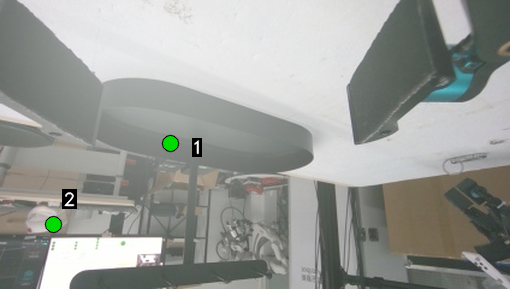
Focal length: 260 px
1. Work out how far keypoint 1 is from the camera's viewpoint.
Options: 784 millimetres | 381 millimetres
381 millimetres
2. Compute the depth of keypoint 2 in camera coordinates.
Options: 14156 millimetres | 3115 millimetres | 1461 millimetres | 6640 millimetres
1461 millimetres
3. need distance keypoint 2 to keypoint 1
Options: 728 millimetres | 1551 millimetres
1551 millimetres
